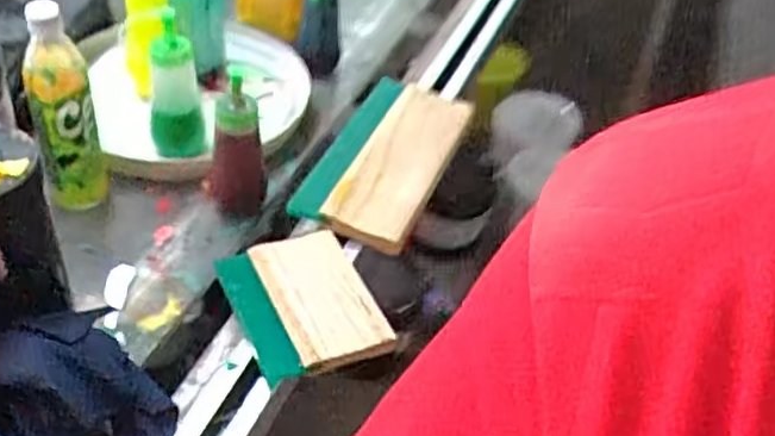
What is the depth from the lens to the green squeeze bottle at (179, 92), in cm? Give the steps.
Opposite edges: (163, 9), (182, 158)
Real size parallel to the image plane: about 16.0 cm
Size in the image = sqrt((182 - 163)^2 + (158 - 9)^2) = 150 px
Focal length: about 790 px
Distance from the camera = focal length * real size / size in the image = 790 * 16.0 / 150 = 84.3 cm
